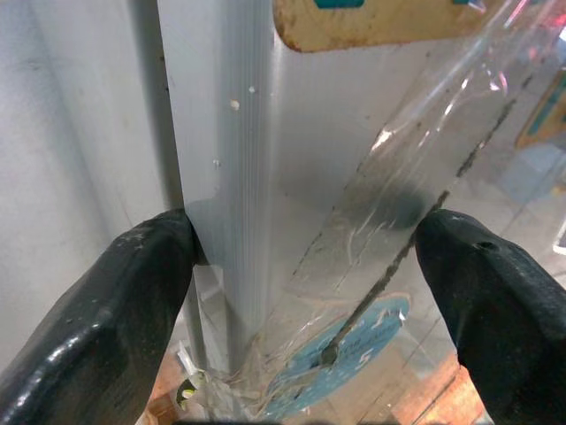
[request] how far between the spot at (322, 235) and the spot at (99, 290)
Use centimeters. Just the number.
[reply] 4.8
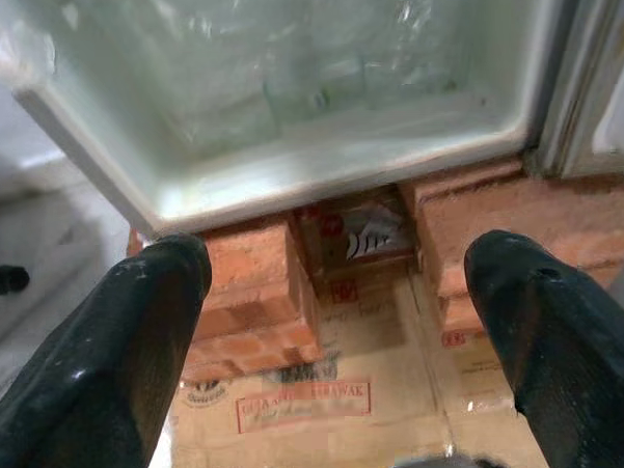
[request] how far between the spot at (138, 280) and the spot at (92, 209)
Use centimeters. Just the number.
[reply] 90.4
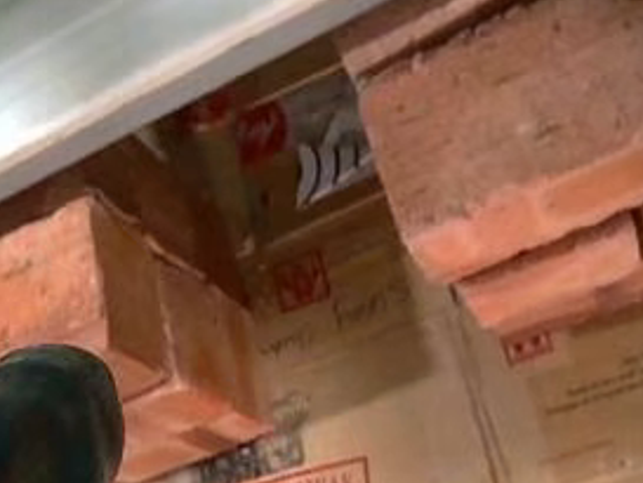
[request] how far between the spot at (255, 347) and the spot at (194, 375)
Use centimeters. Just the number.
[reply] 11.6
